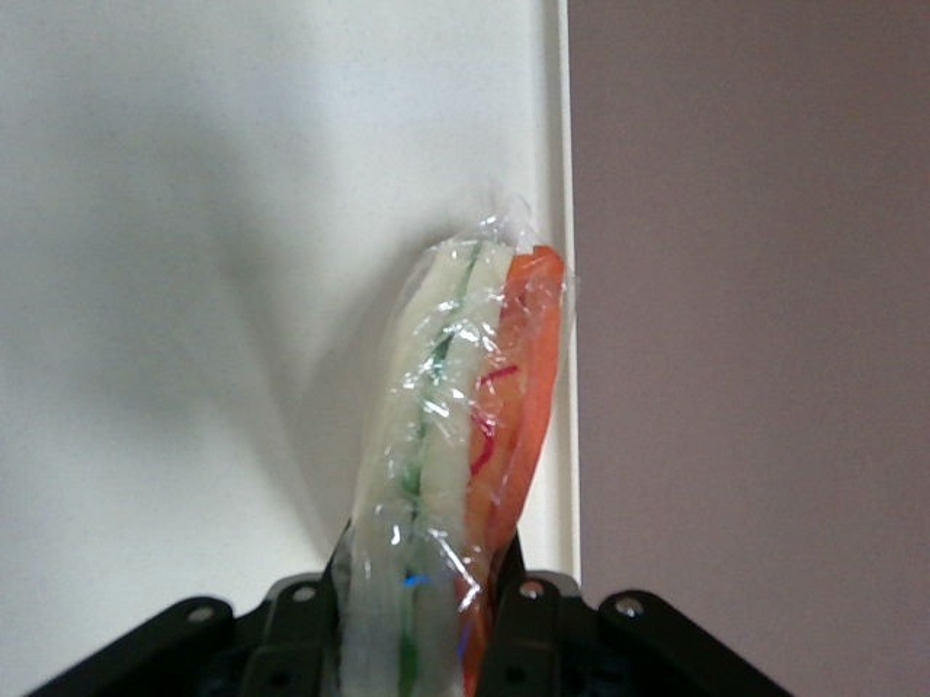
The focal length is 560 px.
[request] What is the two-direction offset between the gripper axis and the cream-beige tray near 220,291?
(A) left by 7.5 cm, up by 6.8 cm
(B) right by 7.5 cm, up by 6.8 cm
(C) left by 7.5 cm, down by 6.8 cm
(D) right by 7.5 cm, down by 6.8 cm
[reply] A
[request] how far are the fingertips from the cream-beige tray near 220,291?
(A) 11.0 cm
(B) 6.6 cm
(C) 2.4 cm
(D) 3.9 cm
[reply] A
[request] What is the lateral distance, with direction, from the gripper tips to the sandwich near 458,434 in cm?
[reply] right by 0.7 cm
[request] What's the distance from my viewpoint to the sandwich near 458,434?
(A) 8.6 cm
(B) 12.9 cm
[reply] B
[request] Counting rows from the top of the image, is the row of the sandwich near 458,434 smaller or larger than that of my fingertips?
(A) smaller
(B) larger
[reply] A
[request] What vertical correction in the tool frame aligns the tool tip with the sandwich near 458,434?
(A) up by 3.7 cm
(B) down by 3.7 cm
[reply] A
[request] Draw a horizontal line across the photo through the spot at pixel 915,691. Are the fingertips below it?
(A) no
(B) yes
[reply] A
